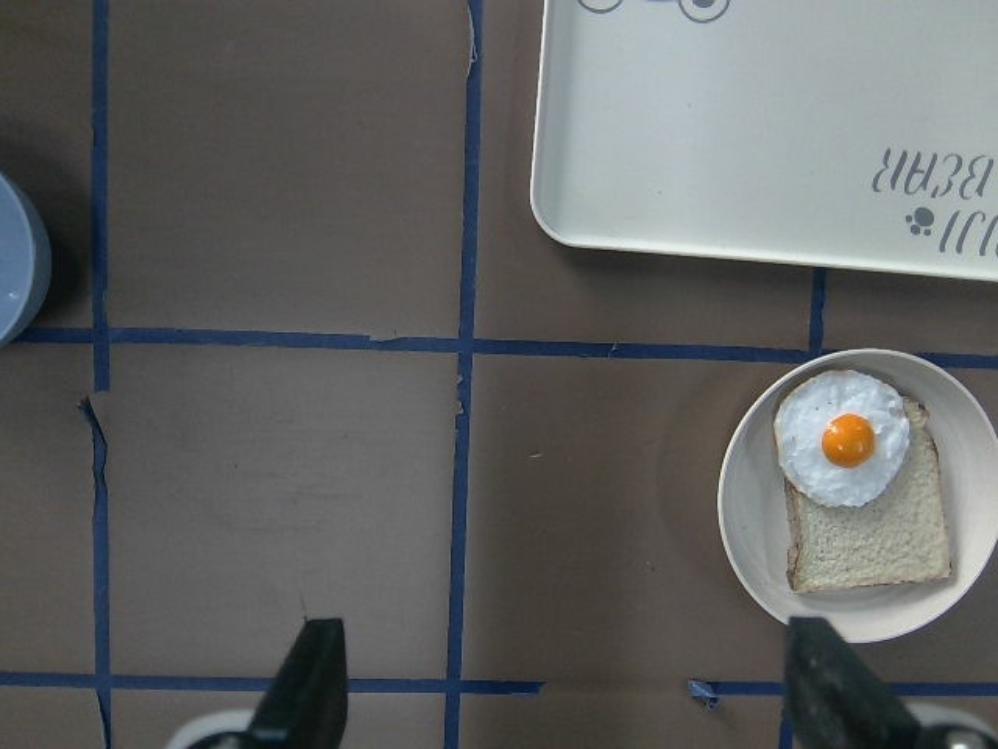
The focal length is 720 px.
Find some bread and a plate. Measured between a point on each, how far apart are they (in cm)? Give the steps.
Bread: pixel (884, 542), depth ≈ 49.4 cm
Plate: pixel (878, 612), depth ≈ 50.1 cm
Offset across the image ≈ 5.1 cm
Depth offset = 50.1 - 49.4 = 0.7 cm
Distance = sqrt(offset across the image^2 + depth offset^2) = sqrt(5.1^2 + 0.7^2) = 5.1 cm
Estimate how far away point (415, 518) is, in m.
0.50
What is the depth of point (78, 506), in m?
0.49
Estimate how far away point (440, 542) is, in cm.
50.0
